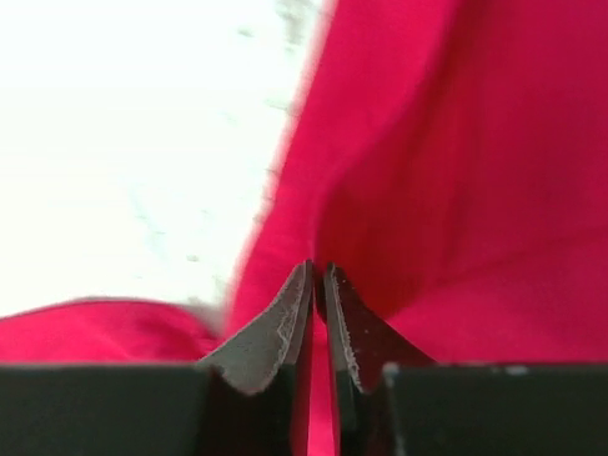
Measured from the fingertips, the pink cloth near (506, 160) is 7 cm away.
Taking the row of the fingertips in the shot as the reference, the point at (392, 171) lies above it.
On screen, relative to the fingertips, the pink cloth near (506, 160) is higher.
